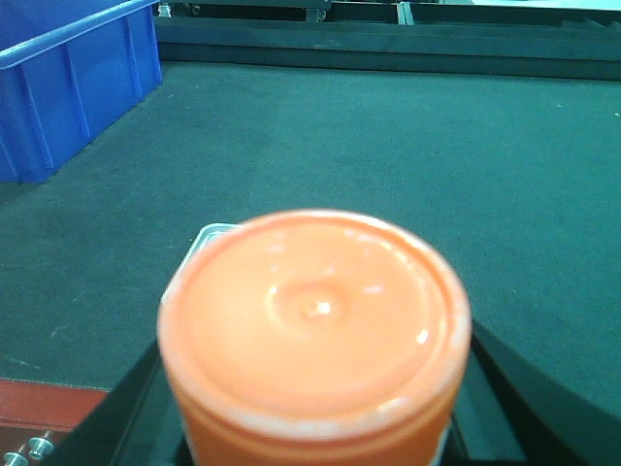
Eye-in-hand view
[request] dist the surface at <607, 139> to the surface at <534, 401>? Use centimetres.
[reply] 84.1 cm.
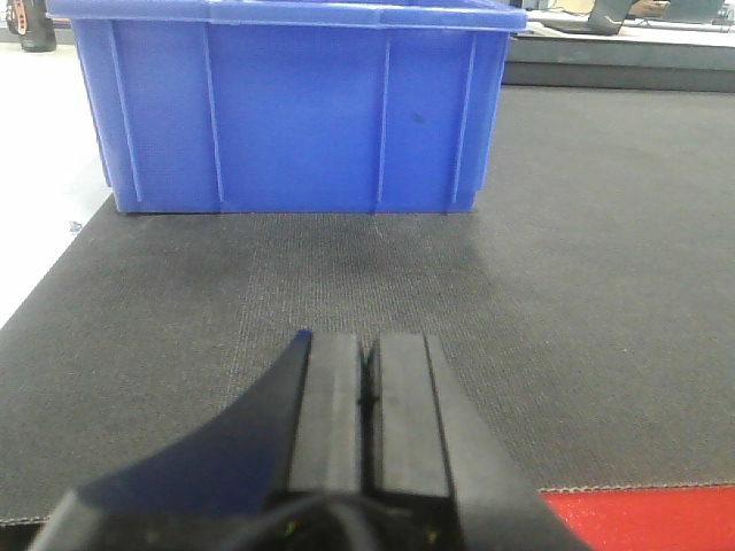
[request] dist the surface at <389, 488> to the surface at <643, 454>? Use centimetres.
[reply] 24.4 cm.
